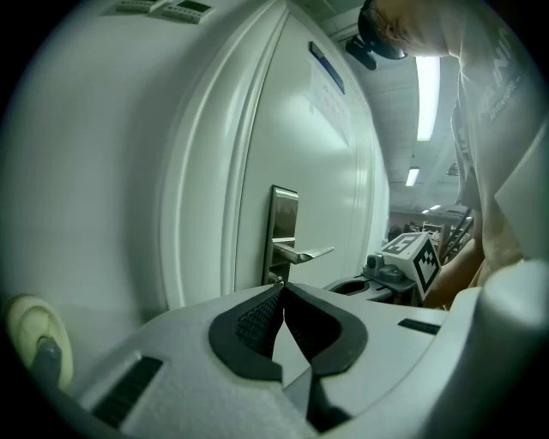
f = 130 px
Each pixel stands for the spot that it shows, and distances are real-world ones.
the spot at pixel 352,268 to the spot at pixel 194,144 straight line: 35.2 inches.
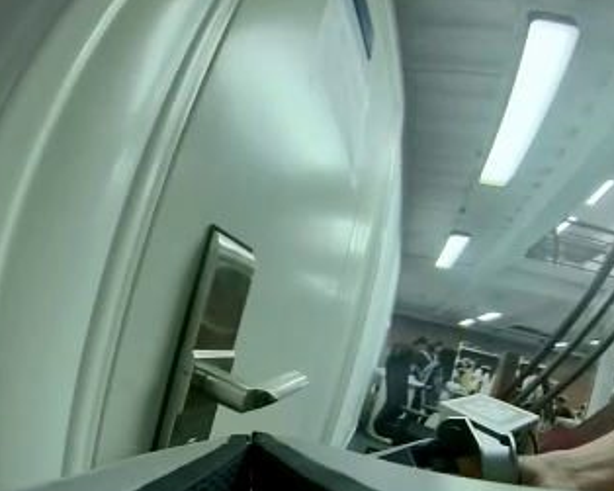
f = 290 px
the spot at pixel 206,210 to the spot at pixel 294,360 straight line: 13.6 inches.
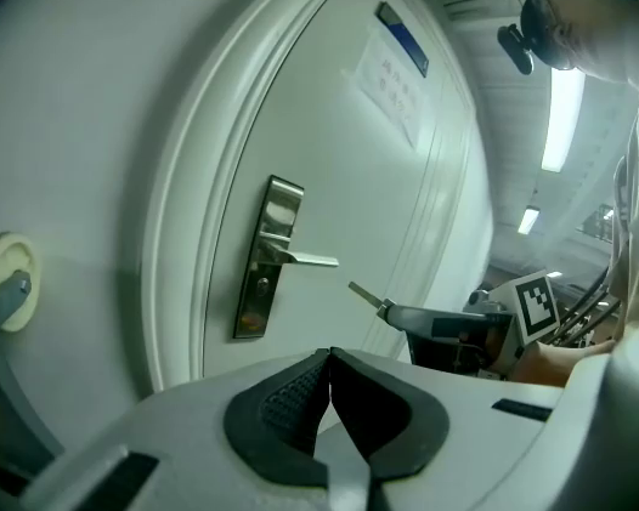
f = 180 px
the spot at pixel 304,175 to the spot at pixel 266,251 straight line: 6.5 inches.
